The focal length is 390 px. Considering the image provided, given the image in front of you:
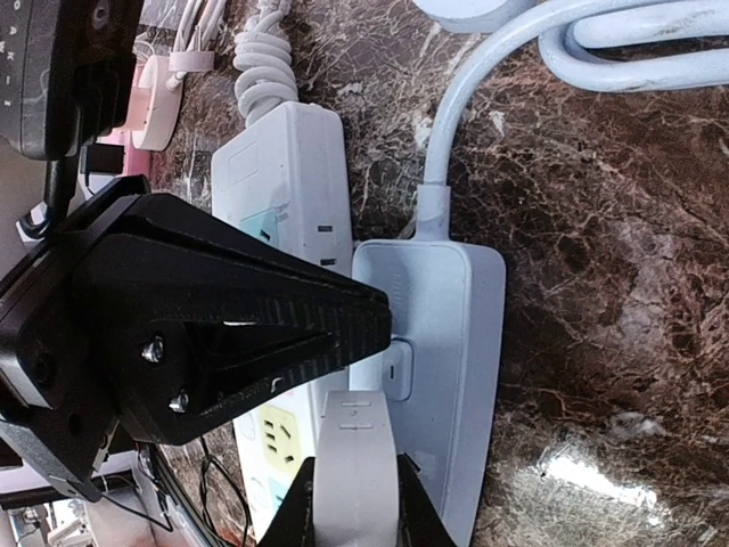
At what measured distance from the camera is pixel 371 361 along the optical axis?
12.0 centimetres

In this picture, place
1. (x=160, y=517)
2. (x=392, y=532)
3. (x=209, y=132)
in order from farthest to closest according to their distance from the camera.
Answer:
(x=160, y=517), (x=209, y=132), (x=392, y=532)

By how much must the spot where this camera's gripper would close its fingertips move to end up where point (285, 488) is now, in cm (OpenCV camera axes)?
(-3.3, 4.8, 6.9)

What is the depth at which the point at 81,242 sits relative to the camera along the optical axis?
0.278 ft

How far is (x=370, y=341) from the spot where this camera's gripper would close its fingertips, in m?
0.036

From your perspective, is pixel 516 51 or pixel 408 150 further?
pixel 408 150

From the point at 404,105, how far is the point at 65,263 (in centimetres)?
12.6

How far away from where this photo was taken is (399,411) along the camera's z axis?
0.114 meters

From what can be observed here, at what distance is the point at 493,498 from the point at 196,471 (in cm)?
34.9

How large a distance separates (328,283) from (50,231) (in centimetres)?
8.4

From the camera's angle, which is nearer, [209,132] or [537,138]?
[537,138]

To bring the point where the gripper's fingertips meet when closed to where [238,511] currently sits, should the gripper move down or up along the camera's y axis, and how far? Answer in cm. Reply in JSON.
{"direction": "down", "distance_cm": 15.4}

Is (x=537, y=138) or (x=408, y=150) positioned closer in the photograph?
(x=537, y=138)

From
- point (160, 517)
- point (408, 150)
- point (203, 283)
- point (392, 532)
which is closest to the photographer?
point (392, 532)

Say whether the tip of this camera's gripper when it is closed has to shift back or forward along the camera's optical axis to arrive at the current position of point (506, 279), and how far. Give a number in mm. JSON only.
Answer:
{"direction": "forward", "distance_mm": 22}

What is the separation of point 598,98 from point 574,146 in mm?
16

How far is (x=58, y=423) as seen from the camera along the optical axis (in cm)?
7.0

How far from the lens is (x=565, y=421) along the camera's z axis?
0.333ft

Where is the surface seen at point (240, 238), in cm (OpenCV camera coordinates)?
(-3.1, -1.0, 10.3)

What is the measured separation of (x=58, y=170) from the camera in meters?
0.076

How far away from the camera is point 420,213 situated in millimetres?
118

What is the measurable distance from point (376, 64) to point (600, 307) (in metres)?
0.127

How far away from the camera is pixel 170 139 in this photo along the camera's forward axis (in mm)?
344

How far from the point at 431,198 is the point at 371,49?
83mm

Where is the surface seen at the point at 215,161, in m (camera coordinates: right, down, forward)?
(-0.073, -0.060, 0.192)

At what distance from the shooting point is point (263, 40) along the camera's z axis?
0.559ft

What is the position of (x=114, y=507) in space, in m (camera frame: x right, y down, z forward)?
(-0.559, 0.545, 0.679)
